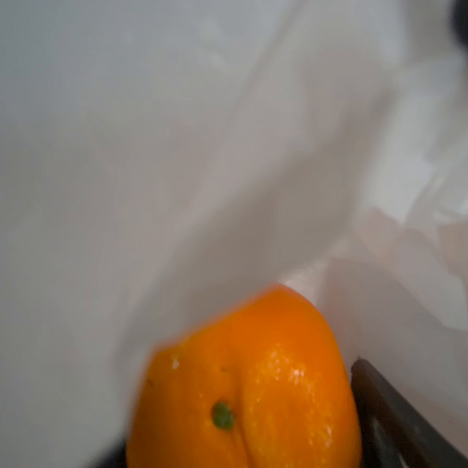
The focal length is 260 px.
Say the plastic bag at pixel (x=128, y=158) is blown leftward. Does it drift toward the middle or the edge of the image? the edge
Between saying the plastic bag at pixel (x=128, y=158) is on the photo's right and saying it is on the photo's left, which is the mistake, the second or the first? the first
